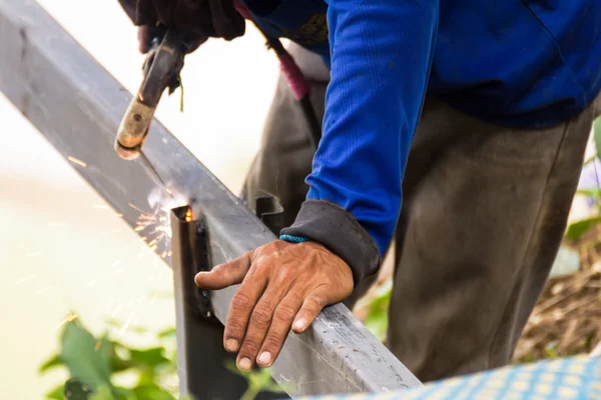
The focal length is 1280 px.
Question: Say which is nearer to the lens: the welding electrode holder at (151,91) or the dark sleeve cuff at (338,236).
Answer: dark sleeve cuff

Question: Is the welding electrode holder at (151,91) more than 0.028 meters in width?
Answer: yes

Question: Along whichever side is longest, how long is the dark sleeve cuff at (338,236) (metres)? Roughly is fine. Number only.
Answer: 0.1

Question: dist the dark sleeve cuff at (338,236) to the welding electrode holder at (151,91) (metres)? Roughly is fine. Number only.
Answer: 0.4

